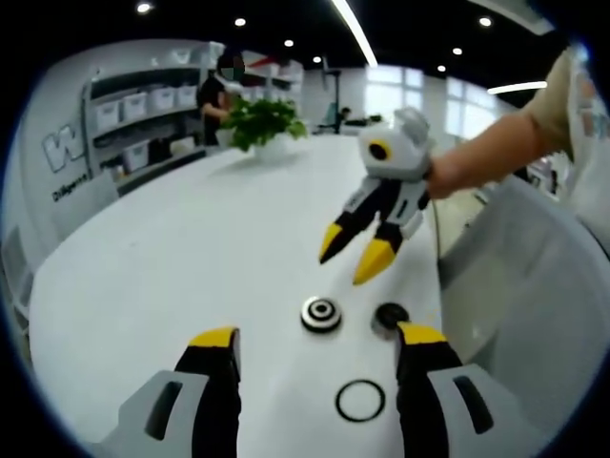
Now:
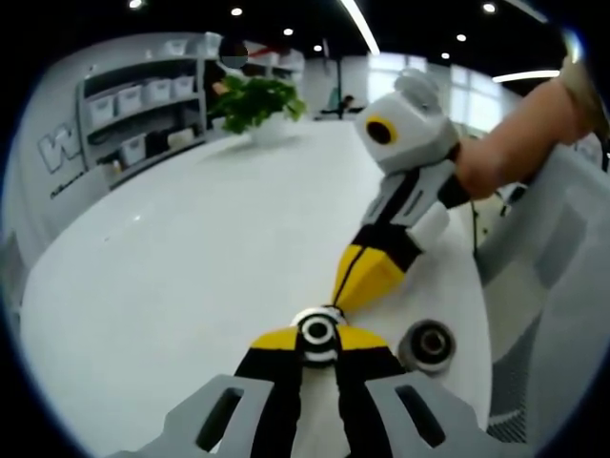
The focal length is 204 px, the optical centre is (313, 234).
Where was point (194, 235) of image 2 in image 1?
[221, 243]
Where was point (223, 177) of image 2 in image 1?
[235, 194]
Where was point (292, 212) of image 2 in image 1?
[297, 227]
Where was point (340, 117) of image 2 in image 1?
[337, 131]
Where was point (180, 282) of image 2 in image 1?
[216, 278]
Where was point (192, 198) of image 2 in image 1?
[211, 212]
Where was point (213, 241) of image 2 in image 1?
[238, 249]
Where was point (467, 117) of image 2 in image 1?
[462, 128]
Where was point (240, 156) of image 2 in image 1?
[247, 172]
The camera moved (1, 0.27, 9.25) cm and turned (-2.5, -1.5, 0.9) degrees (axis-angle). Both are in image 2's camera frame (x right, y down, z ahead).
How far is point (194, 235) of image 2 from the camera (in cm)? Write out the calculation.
Same point in image 1: (221, 243)
Lens distortion: too large to triangulate
Estimated depth ≈ 25.0 cm
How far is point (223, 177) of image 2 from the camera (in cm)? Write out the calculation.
Same point in image 1: (235, 194)
Lens distortion: too large to triangulate
Estimated depth ≈ 43.7 cm
